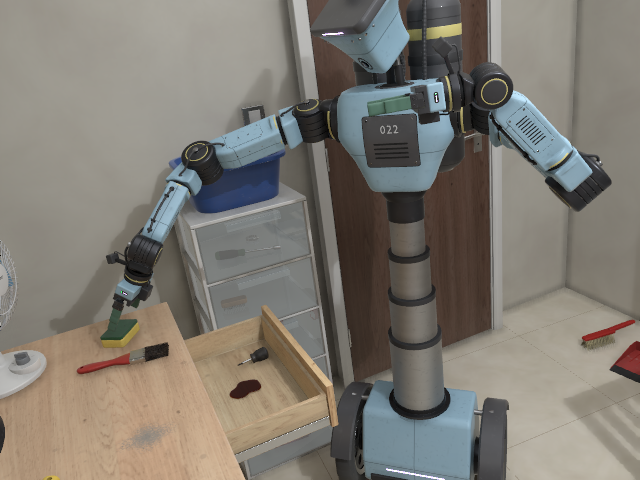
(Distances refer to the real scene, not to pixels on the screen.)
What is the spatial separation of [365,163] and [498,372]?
1453 millimetres

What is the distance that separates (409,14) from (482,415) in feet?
3.928

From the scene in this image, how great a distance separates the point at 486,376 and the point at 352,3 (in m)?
1.772

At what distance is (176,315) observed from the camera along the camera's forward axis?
216.3cm

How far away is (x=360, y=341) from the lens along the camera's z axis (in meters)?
2.448

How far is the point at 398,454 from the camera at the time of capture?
5.736ft

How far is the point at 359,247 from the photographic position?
2300 millimetres

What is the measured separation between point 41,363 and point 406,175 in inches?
41.21

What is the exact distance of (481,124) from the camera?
1.337 meters

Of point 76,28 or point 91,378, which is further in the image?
point 76,28

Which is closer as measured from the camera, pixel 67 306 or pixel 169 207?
pixel 169 207

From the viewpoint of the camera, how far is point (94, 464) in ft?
3.458

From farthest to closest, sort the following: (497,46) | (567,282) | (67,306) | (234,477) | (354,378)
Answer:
(567,282) → (354,378) → (497,46) → (67,306) → (234,477)

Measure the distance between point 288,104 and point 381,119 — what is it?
2.683 feet

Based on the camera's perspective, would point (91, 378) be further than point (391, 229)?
No

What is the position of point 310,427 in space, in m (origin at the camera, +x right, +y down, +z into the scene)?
(-0.022, 0.440, 1.290)

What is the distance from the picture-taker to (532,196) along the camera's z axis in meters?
2.770

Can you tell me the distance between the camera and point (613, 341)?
2.556 metres

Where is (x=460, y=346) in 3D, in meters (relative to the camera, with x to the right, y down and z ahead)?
(0.683, 0.518, 2.675)

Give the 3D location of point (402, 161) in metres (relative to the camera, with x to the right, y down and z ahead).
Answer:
(0.209, -0.199, 1.396)

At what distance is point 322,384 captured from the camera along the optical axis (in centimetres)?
129.4

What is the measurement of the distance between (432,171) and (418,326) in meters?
0.475

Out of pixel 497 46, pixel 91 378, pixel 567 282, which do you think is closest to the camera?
pixel 91 378
